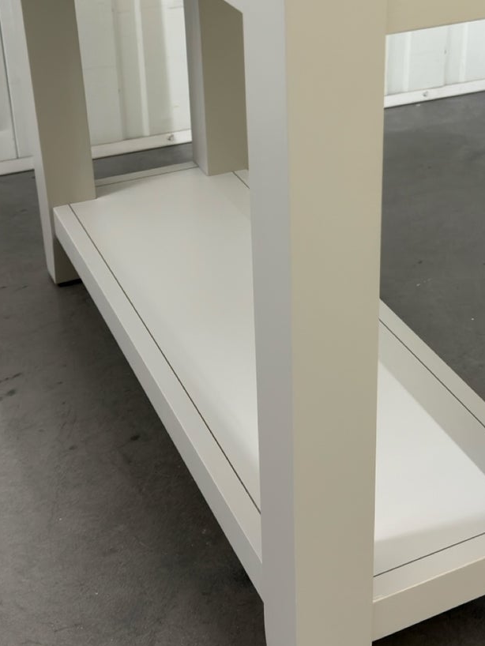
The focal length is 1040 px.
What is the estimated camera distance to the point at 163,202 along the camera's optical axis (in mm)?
1747

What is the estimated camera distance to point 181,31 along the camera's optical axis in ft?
7.30

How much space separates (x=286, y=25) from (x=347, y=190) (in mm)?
138

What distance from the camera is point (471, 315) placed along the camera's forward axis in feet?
5.56

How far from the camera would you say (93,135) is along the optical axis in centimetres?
230

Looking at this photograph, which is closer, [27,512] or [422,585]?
[422,585]

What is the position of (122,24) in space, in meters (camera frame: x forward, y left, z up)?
(2.18, 0.26, 0.63)

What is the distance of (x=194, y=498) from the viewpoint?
138 cm

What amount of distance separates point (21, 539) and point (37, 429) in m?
0.21

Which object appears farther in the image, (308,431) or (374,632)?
(374,632)

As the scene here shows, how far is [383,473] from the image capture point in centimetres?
115

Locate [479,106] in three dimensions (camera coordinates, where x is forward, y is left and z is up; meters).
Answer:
(2.50, -0.59, 0.53)

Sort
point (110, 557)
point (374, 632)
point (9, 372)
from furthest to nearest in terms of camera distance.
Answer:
point (9, 372) → point (110, 557) → point (374, 632)

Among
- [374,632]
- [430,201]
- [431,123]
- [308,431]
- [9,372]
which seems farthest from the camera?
[431,123]

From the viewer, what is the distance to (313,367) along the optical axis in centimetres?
81

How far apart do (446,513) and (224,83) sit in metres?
0.95

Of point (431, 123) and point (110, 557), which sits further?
point (431, 123)

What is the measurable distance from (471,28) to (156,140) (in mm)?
858

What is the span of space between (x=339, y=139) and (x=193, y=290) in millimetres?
784

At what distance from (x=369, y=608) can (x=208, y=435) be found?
0.30 metres

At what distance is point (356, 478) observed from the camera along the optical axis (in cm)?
89

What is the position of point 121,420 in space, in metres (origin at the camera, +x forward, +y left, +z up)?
(1.51, 0.17, -0.13)

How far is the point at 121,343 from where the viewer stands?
4.66ft
